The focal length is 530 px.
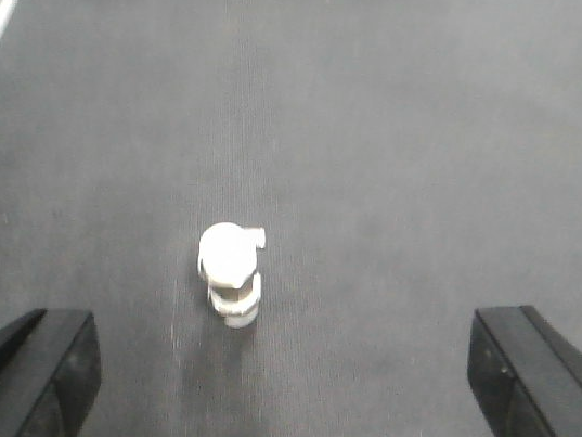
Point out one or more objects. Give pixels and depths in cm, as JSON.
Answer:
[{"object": "small pale valve", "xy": [232, 271], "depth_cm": 35.5}]

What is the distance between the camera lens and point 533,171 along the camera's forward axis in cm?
51.8

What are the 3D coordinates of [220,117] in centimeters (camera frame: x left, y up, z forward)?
(7.6, 10.8, 56.7)

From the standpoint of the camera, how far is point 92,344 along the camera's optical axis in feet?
0.377

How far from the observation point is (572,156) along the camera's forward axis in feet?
1.729

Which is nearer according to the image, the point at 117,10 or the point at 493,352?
the point at 493,352

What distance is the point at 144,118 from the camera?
1.858 ft

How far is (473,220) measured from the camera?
48.6 centimetres

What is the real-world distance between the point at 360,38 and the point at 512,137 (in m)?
0.220

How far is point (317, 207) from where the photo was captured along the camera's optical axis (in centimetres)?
49.8

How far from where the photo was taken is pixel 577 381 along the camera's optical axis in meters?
0.090

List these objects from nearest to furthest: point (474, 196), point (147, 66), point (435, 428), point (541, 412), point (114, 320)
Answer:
point (541, 412) → point (435, 428) → point (114, 320) → point (474, 196) → point (147, 66)

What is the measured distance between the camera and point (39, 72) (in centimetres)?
61.8

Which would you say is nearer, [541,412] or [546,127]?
[541,412]

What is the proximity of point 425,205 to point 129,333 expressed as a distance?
0.281m

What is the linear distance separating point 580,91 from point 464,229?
0.778 feet

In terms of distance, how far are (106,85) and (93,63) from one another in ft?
0.154

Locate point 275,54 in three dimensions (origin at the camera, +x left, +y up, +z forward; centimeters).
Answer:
(1.8, 19.6, 63.0)
